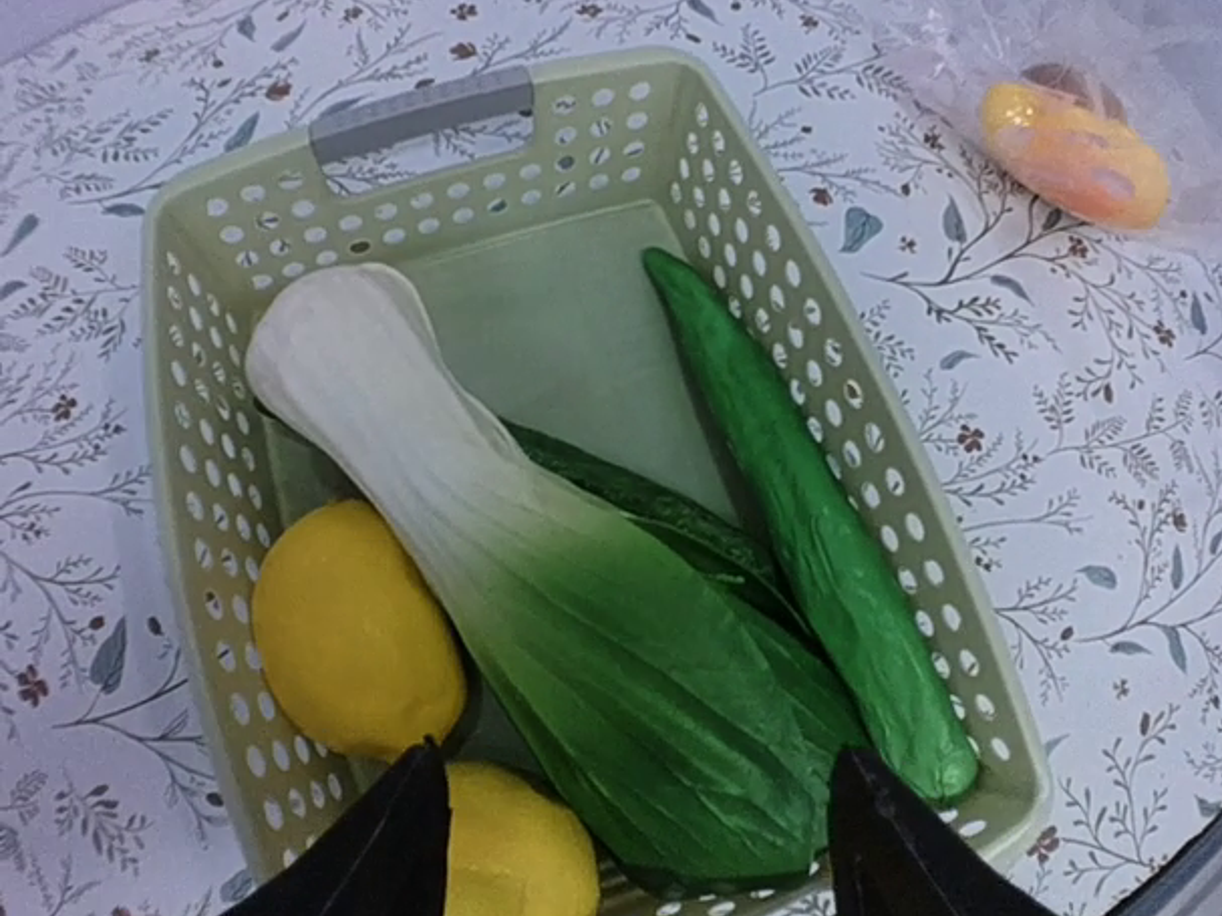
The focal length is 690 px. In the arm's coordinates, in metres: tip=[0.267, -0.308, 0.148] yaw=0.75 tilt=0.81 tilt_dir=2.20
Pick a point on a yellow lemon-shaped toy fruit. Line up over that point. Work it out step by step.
Yellow lemon-shaped toy fruit: at (355, 643)
Going straight down, the gripper lands at: (600, 737)
Gap right in the picture ≈ -0.069 m
Gap up in the picture ≈ 0.022 m
Picture right, in the arm's axes = (cos(yaw), sin(yaw)) = (cos(0.75), sin(0.75)) = (0.732, 0.682)
Picture up, in the arm's axes = (-sin(yaw), cos(yaw)) = (-0.682, 0.732)
Move = gap right × picture right + gap up × picture up = -0.069 × (0.732, 0.682) + 0.022 × (-0.682, 0.732) = (-0.066, -0.031) m
Target = tip + move = (0.267, -0.308) + (-0.066, -0.031) = (0.201, -0.339) m
Length of the move = √((-0.066)² + (-0.031)²) = 0.073 m
Lined up before moving (within 0.02 m)? 0.073 ≥ 0.02, so no
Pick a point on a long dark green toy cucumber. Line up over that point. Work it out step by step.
Long dark green toy cucumber: at (852, 602)
Going straight down, the gripper lands at: (600, 737)
Gap right in the picture ≈ 0.075 m
Gap up in the picture ≈ 0.037 m
Picture right, in the arm's axes = (cos(yaw), sin(yaw)) = (cos(0.75), sin(0.75)) = (0.732, 0.682)
Picture up, in the arm's axes = (-sin(yaw), cos(yaw)) = (-0.682, 0.732)
Move = gap right × picture right + gap up × picture up = 0.075 × (0.732, 0.682) + 0.037 × (-0.682, 0.732) = (0.030, 0.078) m
Target = tip + move = (0.267, -0.308) + (0.030, 0.078) = (0.297, -0.230) m
Length of the move = √(0.030² + 0.078²) = 0.084 m
Lined up before moving (within 0.02 m)? 0.084 ≥ 0.02, so no
